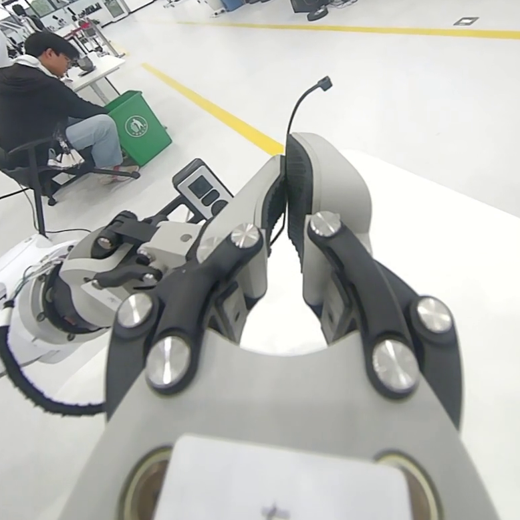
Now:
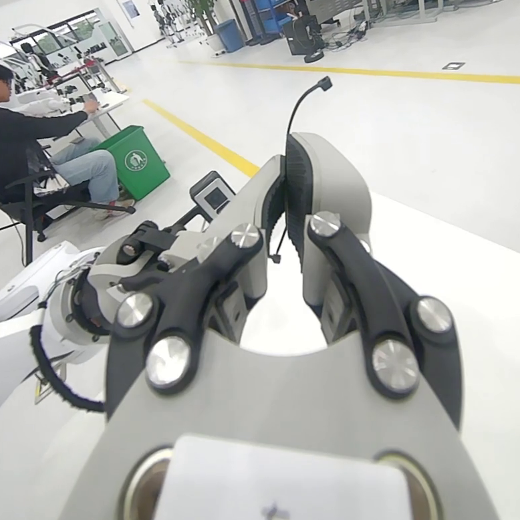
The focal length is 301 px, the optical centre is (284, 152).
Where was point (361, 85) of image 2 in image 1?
[368, 44]
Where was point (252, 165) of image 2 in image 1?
[255, 131]
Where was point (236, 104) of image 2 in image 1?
[237, 67]
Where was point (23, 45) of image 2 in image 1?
[15, 7]
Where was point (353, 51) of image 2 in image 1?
[359, 7]
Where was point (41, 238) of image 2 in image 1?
[51, 202]
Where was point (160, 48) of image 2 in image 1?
[157, 8]
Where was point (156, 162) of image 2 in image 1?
[156, 128]
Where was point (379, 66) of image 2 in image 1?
[387, 23]
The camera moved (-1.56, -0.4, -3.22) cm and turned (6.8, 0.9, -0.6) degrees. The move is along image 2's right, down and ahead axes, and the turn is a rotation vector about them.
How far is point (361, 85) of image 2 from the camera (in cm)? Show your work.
In image 1: (368, 44)
Lens distortion: small
Corrected for the turn = (368, 44) rotated by (-6.8, -0.9, 0.6) degrees = (361, 84)
Disparity in y = 84 - 85 = -1 px, too small to triangulate
Depth by eye ≈ 255.2 cm
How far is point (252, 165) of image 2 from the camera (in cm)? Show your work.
In image 1: (255, 131)
Lens distortion: small
Corrected for the turn = (255, 131) rotated by (-6.8, -0.9, 0.6) degrees = (250, 166)
Disparity in x = 250 - 252 = -2 px, too small to triangulate
Depth by eye ≈ 210.7 cm
